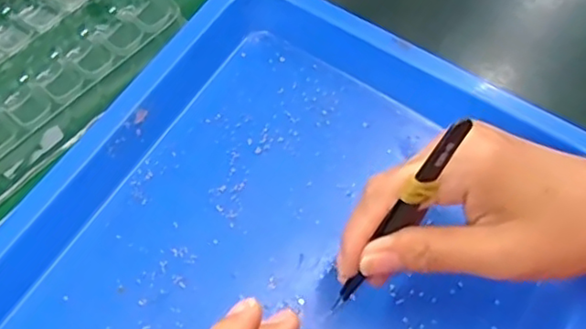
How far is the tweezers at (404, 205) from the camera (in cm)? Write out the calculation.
Opposite edges: (472, 121), (343, 302)
Actual size parallel to the image plane ≈ 9.7 cm
Size in pixels = √((472 − 343)² + (302 − 121)²) = 222 px
Focal length ≈ 610 px
Depth = focal length × actual size ÷ size in pixels = 610 × 9.7 ÷ 222 = 26.7 cm
